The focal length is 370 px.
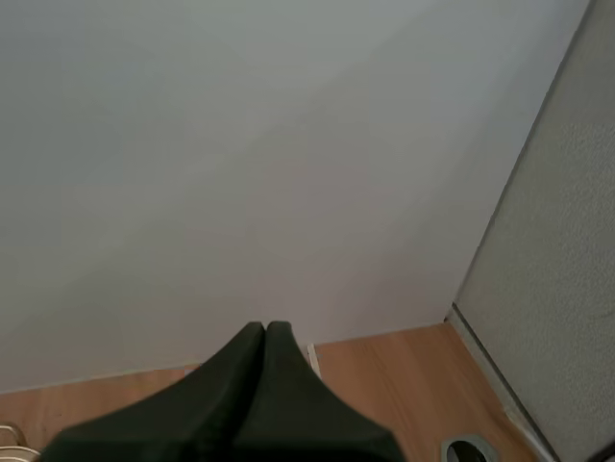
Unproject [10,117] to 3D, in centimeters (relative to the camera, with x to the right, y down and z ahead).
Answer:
(-25.5, -9.9, 31.4)

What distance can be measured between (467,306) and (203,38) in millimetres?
565

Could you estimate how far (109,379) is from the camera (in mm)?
574

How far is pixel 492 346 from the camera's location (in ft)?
1.93

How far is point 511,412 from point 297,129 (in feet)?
1.72

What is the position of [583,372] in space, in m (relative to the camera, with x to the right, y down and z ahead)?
(0.323, 0.162, 0.435)

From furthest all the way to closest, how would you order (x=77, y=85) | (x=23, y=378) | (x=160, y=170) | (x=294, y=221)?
1. (x=23, y=378)
2. (x=294, y=221)
3. (x=160, y=170)
4. (x=77, y=85)

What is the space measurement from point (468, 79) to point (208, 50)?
267 millimetres

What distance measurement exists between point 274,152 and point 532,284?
14.91 inches

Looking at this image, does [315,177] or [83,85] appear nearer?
[83,85]

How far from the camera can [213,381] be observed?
73 mm

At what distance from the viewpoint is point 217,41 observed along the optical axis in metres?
0.31

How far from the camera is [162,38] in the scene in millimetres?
303

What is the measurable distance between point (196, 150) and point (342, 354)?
0.42 meters

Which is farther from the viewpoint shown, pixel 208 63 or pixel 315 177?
pixel 315 177

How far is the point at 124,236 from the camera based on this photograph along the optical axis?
41.7 centimetres

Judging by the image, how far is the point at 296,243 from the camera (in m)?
0.48

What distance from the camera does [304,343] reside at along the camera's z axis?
636 millimetres

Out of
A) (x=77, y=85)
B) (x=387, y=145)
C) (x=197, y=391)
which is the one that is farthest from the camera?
(x=387, y=145)

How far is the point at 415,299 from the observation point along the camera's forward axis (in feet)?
2.08

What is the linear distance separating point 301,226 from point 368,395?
0.980 ft

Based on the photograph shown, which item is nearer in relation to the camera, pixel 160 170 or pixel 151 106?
pixel 151 106

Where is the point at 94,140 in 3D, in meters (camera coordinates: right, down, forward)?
(-0.199, -0.088, 0.342)
